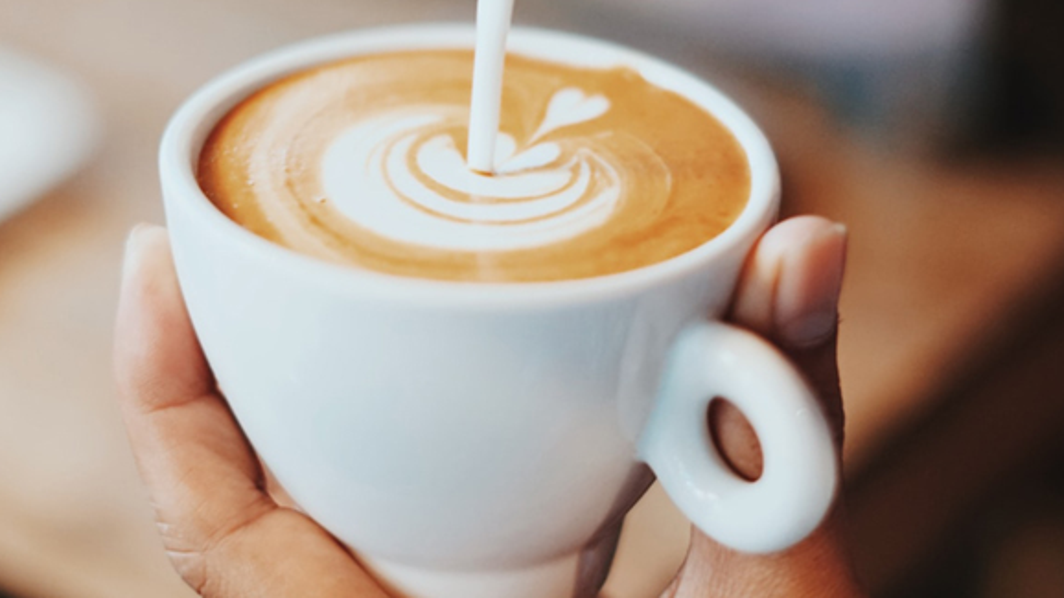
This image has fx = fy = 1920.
Question: Any idea how far the coffee cup handle @ (774, 425) is from the surface at (273, 109) (cm)? Number only.
Answer: 10.7

Question: Range to the coffee cup handle @ (774, 425) (cm)? Number only.
Answer: 25.9

Question: Q: distance between the surface at (564, 367) and the surface at (387, 126) (cm)? Number only.
Answer: 6.8

Question: Which of the two, the surface at (567, 422) or the surface at (387, 126), is further from the camera?
Answer: surface at (387, 126)

Question: How far is the surface at (564, 367) from where the picture was taken (cm)? Number only.
Answer: 26.4

